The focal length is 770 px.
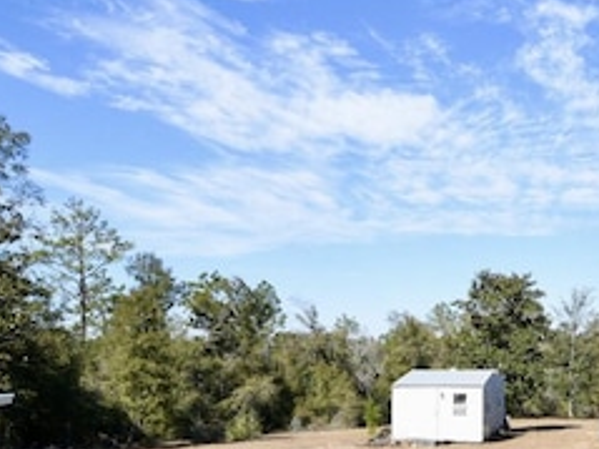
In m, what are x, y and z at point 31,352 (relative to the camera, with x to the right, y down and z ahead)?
(-9.12, 4.74, 30.08)

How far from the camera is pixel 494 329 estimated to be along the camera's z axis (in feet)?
114

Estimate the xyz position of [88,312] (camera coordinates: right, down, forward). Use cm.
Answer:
(-946, 439, 3957)

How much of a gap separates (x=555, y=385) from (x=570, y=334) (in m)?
2.52

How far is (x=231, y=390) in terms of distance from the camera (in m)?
37.3

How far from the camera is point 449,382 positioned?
24.9 meters

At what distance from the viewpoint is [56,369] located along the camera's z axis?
3053cm

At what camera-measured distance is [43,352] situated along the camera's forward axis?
30.3 metres

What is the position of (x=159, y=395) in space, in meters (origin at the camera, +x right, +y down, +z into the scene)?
(-5.39, 6.92, 32.43)

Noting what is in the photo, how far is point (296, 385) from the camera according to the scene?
40.1 meters

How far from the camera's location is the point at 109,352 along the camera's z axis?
34.4 metres

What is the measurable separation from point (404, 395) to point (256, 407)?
1372cm

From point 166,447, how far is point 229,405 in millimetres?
4866

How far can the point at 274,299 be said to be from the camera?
4487cm

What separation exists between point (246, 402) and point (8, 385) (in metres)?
11.0

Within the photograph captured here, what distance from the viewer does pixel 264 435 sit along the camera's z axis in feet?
117
